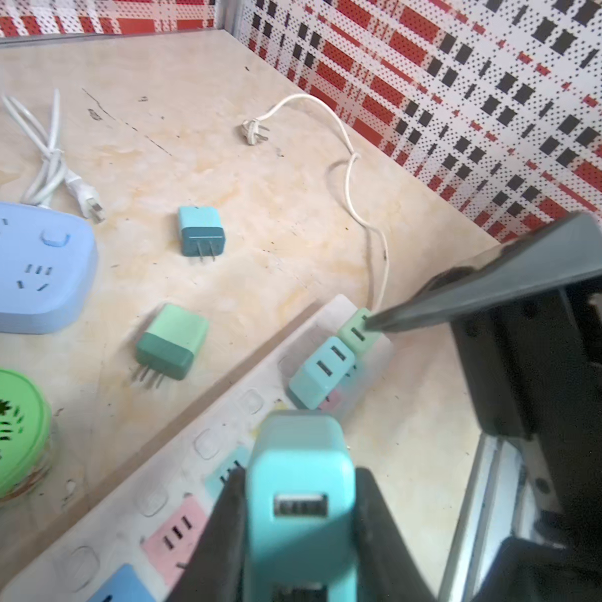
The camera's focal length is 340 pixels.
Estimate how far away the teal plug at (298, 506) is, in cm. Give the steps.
Real span ≈ 2.4 cm
Edges: (247, 506), (353, 506)
Apparent span = 353 - 247 = 106 px
Distance from the camera = focal length * real span / apparent span = 340 * 2.4 / 106 = 7.7 cm
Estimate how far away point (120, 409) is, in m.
0.247
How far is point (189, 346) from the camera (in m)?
0.262
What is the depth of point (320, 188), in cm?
48.6
